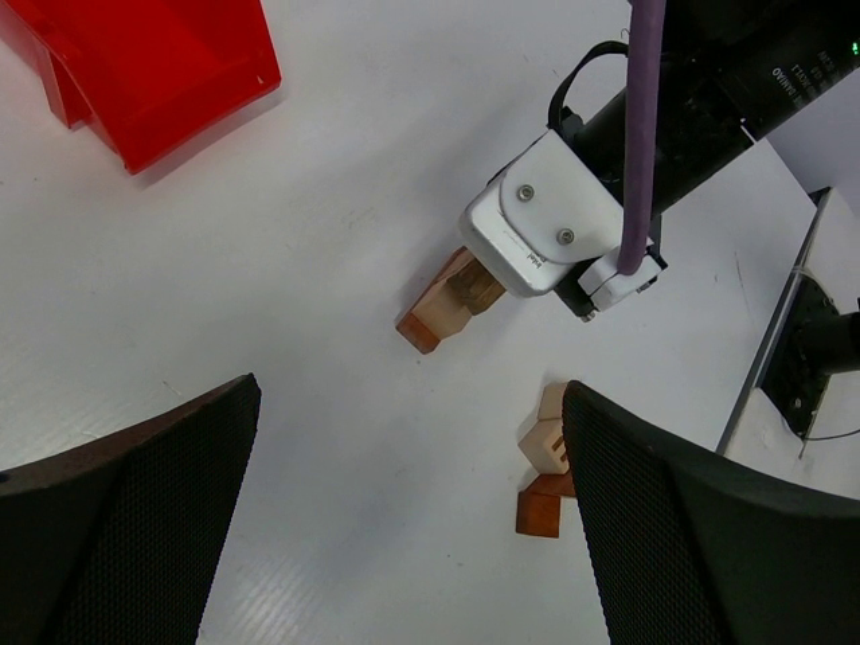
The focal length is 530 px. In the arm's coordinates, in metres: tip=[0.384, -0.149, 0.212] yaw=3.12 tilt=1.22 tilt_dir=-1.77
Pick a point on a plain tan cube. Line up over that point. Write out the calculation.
Plain tan cube: at (542, 446)
Where the gripper would land: (278, 440)
Error right in the picture ~ 0.184 m
Error up in the picture ~ 0.003 m
Picture right, in the arm's axes = (cos(yaw), sin(yaw)) = (cos(3.12), sin(3.12)) = (-1.000, 0.022)
Picture up, in the arm's axes = (-sin(yaw), cos(yaw)) = (-0.022, -1.000)
Move = error right * picture right + error up * picture up = 0.184 * (-1.000, 0.022) + 0.003 * (-0.022, -1.000) = (-0.184, 0.001) m
New position = tip + move = (0.384, -0.149) + (-0.184, 0.001) = (0.200, -0.148) m
Distance to move = sqrt((-0.184)**2 + 0.001**2) = 0.184 m
Lined up before moving (within 0.02 m)? 0.184 >= 0.02, so no
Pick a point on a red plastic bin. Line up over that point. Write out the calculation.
Red plastic bin: at (144, 70)
Where the gripper would land: (278, 440)
Error right in the picture ~ -0.109 m
Error up in the picture ~ 0.228 m
Picture right, in the arm's axes = (cos(yaw), sin(yaw)) = (cos(3.12), sin(3.12)) = (-1.000, 0.022)
Picture up, in the arm's axes = (-sin(yaw), cos(yaw)) = (-0.022, -1.000)
Move = error right * picture right + error up * picture up = -0.109 * (-1.000, 0.022) + 0.228 * (-0.022, -1.000) = (0.104, -0.230) m
New position = tip + move = (0.384, -0.149) + (0.104, -0.230) = (0.488, -0.379) m
Distance to move = sqrt(0.104**2 + (-0.230)**2) = 0.252 m
Lined up before moving (within 0.02 m)? 0.252 >= 0.02, so no
